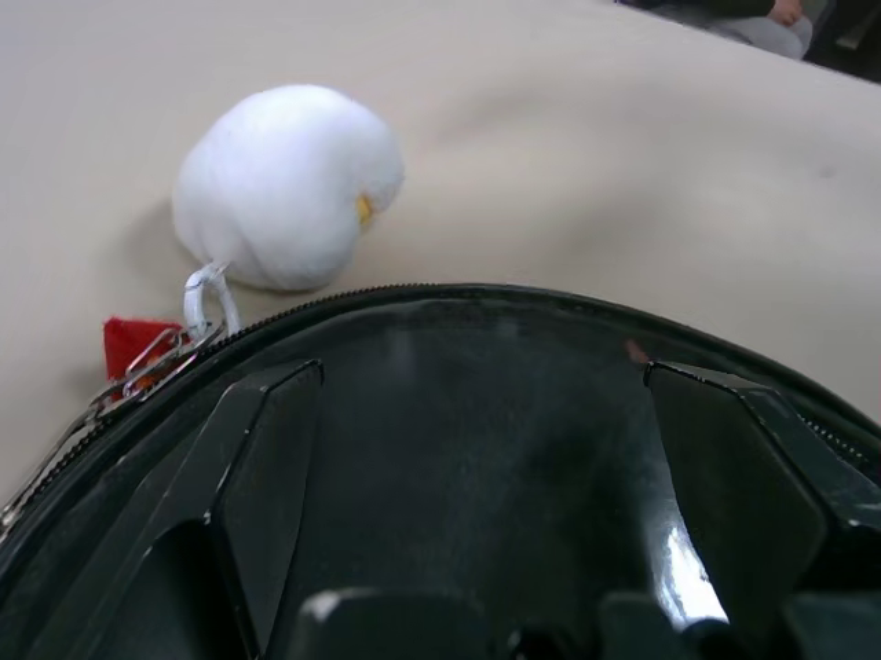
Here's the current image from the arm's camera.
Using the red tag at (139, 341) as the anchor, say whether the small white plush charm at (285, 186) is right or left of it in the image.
Right.
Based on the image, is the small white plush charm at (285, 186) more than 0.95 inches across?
Yes.
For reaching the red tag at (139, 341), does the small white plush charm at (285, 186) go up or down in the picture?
Down.
